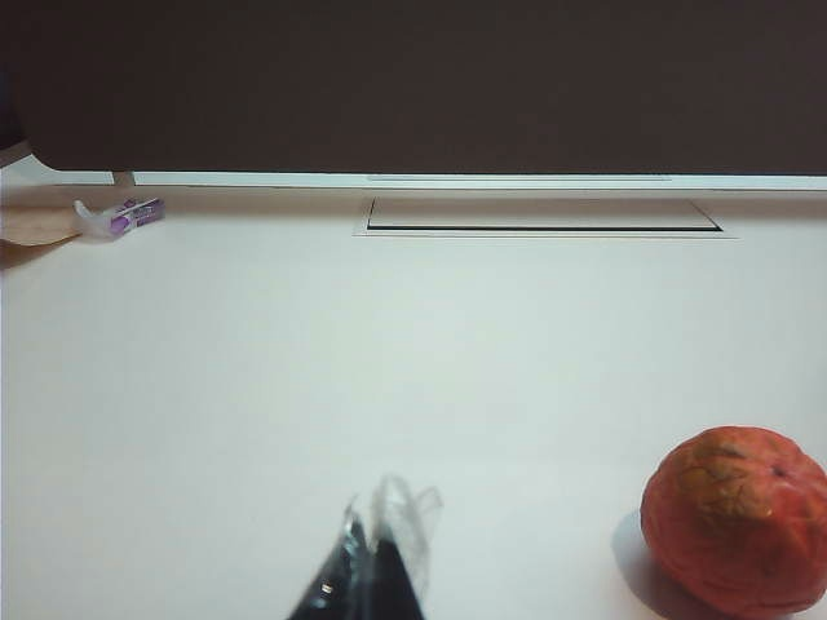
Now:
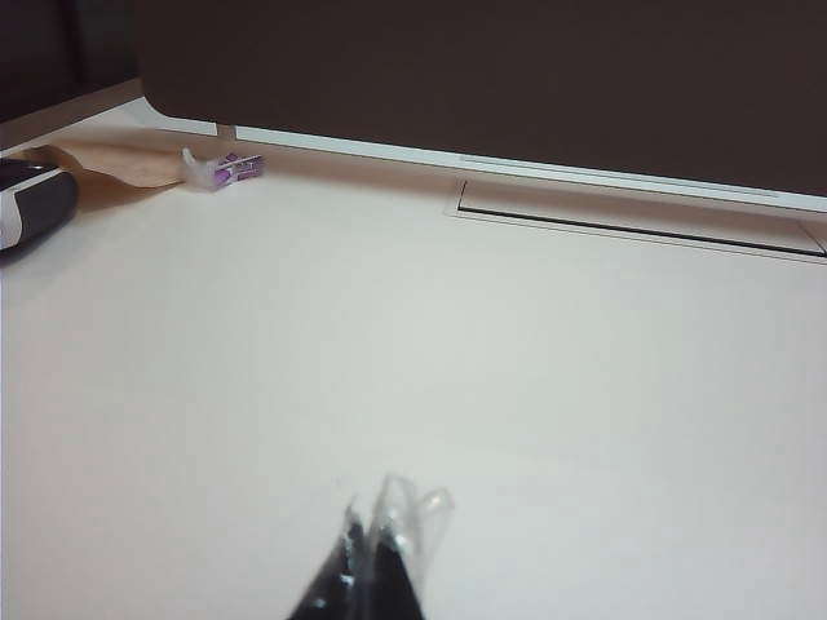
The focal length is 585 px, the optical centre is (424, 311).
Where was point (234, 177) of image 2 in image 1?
[133, 223]
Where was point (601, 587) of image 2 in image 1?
[532, 580]
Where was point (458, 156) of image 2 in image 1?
[364, 177]
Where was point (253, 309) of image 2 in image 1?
[161, 355]
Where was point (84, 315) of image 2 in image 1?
out of view
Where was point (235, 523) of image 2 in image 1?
[151, 582]
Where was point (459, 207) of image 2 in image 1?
[369, 226]
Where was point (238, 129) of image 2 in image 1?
[136, 175]
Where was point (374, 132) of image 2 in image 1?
[277, 162]
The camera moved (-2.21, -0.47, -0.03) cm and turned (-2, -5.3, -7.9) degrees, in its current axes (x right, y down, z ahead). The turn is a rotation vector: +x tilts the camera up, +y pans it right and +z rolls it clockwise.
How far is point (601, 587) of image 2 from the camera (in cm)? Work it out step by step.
Match in image 1: (532, 580)
Lens distortion: small
Without the rotation = (532, 580) rotated by (2, 5.3, 7.9) degrees = (550, 576)
Disparity in x = 550 − 601 = -51 px
Pixels from centre = 550 − 424 = 126 px
Depth = (focal length × move right − pixels from centre × move ahead) ÷ disparity = (585 × (-2.21) − 126 × (-0.03)) ÷ (-51) = (-1292.85 − (-3.78)) ÷ (-51) = -1289.07 ÷ (-51) = 25.3 cm
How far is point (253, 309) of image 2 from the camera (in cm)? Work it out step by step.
Match in image 1: (161, 355)
Lens distortion: small
Without the rotation = (161, 355) rotated by (2, 5.3, 7.9) degrees = (222, 302)
Disparity in x = 222 − 253 = -31 px
Pixels from centre = 222 − 424 = -202 px
Depth = (focal length × move right − pixels from centre × move ahead) ÷ disparity = (585 × (-2.21) − (-202) × (-0.03)) ÷ (-31) = (-1292.85 − 6.06) ÷ (-31) = -1298.91 ÷ (-31) = 41.9 cm
